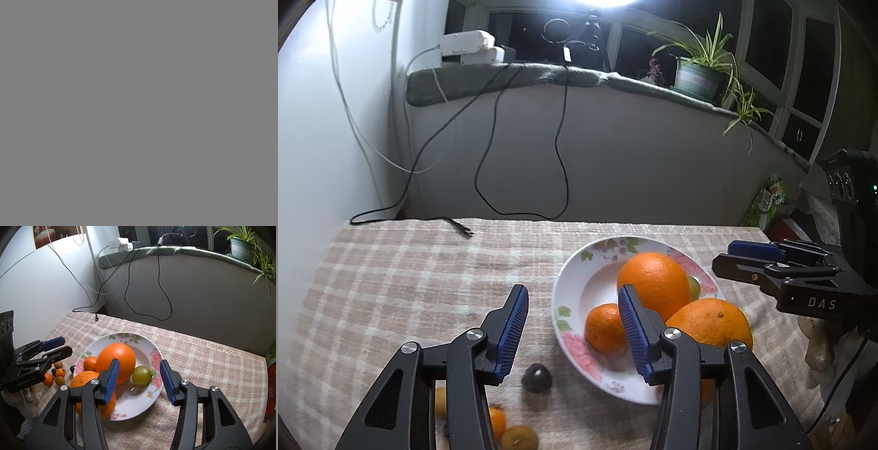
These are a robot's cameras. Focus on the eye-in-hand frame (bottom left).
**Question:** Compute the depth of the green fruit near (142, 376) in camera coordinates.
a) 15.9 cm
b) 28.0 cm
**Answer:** a)

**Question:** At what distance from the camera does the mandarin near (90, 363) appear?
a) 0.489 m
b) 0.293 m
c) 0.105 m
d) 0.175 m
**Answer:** d)

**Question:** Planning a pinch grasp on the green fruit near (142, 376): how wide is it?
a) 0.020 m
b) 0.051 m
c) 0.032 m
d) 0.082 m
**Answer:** c)

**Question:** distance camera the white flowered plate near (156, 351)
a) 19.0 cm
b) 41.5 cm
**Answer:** a)

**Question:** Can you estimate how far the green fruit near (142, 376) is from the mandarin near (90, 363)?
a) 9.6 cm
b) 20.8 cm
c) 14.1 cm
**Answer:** a)

